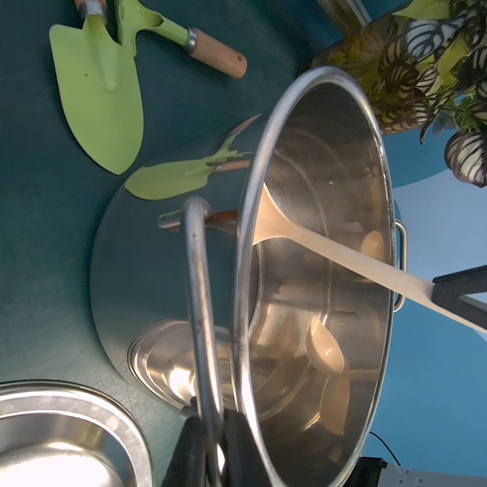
The lateral correction needed for the green trowel near column 95, row 63 is to the left.
The lateral correction needed for the pot near column 262, row 288 is to the right.
To line up on the green trowel near column 95, row 63, the camera view shows the gripper should go up.
